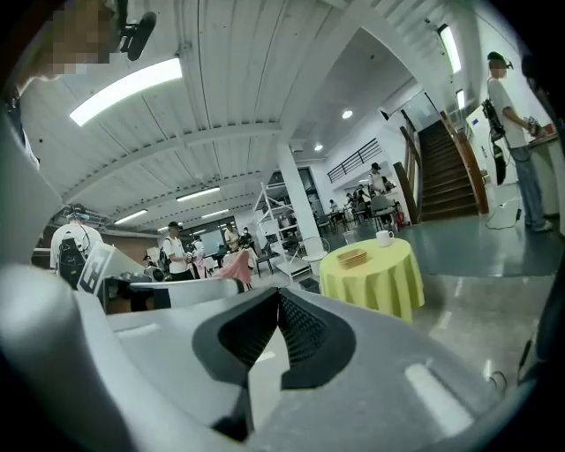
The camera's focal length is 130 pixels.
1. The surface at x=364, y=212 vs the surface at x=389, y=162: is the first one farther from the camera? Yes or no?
Yes.
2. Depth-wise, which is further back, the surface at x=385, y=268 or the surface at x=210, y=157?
The surface at x=210, y=157.
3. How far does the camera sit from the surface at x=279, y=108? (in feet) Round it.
Roughly 6 feet.
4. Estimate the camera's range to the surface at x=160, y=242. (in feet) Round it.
Roughly 14 feet.
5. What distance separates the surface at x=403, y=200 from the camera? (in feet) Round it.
Roughly 7 feet.
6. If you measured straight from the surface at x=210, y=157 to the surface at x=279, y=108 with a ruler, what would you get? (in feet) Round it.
Roughly 6 feet.
